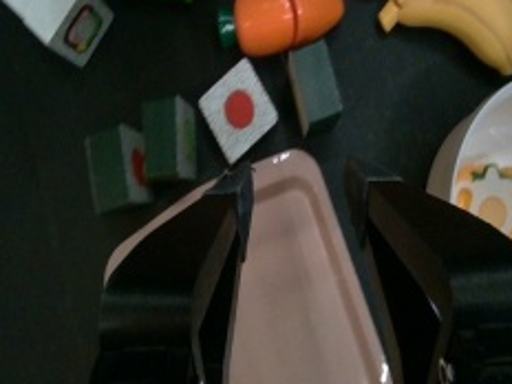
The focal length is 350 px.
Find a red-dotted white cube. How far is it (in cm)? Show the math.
Pixel: (237, 109)
Endpoints: (211, 125), (267, 95)
Span in pixels = √((267 - 211)² + (125 - 95)²) = 64 px
Real span ≈ 3.8 cm
Depth = focal length · real span / span in pixels = 350 · 3.8 / 64 = 20.8 cm
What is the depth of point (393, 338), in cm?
11.0
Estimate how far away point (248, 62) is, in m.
0.220
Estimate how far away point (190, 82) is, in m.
0.242
